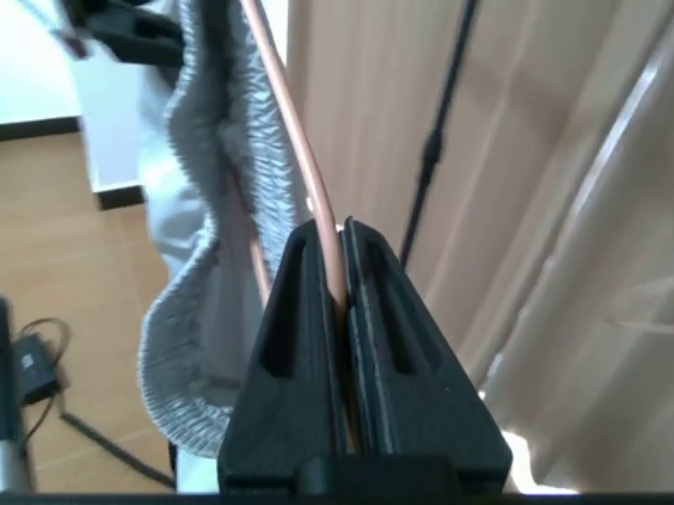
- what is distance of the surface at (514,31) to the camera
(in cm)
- Depth: 81.0 cm.
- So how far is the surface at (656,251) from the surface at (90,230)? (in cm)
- Straight line: 210.5 cm.
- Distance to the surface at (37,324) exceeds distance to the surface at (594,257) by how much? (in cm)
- by 80.0 cm
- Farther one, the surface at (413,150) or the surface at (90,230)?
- The surface at (90,230) is the farther one.
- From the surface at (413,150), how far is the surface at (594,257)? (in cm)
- It's about 47.5 cm.
